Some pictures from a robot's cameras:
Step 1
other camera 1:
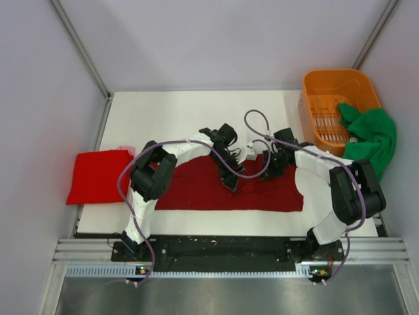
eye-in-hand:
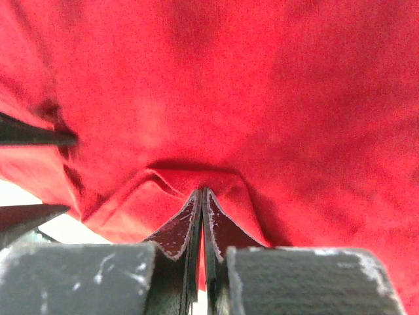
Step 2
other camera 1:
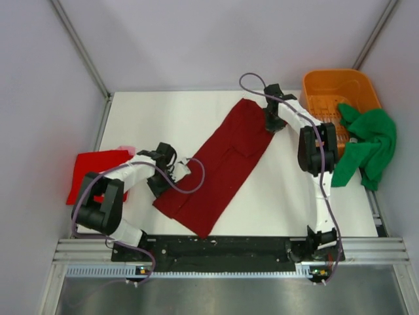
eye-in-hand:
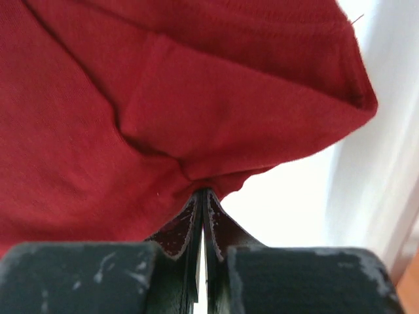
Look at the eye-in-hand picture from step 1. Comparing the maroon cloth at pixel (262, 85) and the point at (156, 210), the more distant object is the point at (156, 210).
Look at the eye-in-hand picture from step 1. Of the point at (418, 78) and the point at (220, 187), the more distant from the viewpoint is the point at (220, 187).
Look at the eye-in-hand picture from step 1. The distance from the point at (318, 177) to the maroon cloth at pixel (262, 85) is 5.0 cm.
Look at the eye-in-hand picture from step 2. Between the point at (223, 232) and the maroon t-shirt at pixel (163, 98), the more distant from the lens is the maroon t-shirt at pixel (163, 98).
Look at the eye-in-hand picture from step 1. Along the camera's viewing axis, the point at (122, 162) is 17.7 cm out.
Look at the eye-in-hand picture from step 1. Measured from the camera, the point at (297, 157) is 12.0 cm away.
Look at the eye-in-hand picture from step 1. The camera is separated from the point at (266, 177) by 13.3 cm.
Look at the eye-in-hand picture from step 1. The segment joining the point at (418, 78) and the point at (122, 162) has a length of 16.3 cm.
